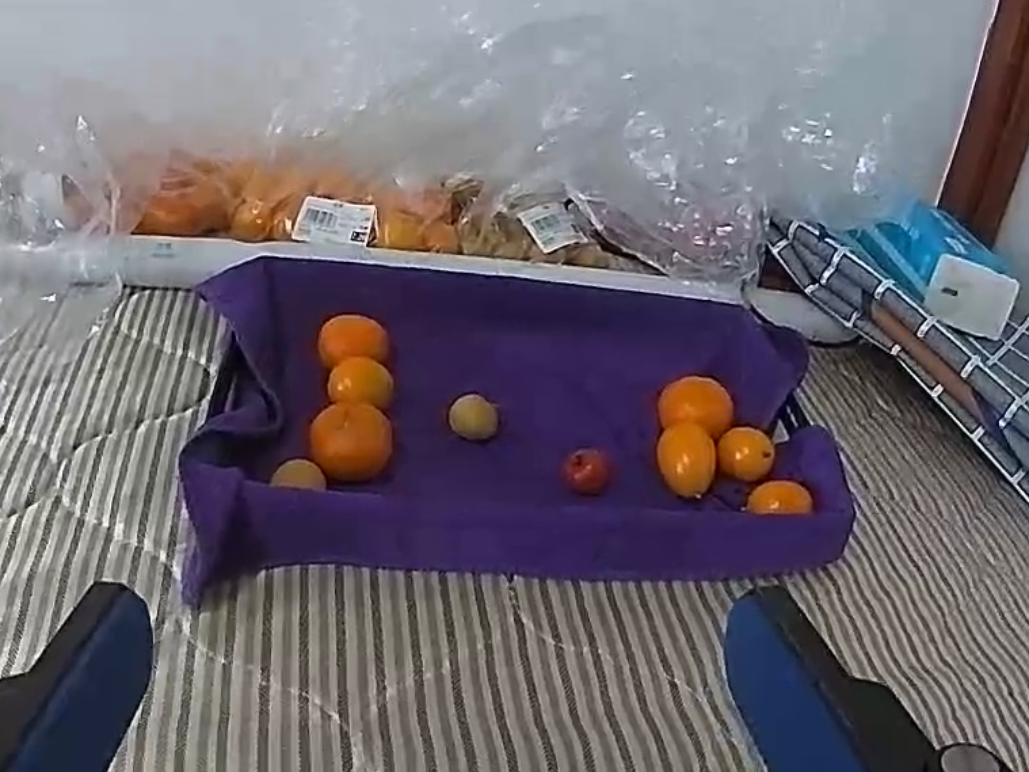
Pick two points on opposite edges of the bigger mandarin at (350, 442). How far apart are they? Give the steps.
True size ≈ 4.1 cm
Endpoints: (308, 442), (392, 442)
Size in pixels = 392 - 308 = 84 px
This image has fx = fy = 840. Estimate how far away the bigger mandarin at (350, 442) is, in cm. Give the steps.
Depth = focal length × true size / size in pixels = 840 × 4.1 / 84 = 41.0 cm
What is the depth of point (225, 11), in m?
0.588
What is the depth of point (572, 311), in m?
0.534
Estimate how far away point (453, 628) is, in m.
0.353
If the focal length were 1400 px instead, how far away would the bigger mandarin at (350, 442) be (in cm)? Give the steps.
Depth = focal length × true size / size in pixels = 1400 × 4.1 / 84 = 68.3 cm
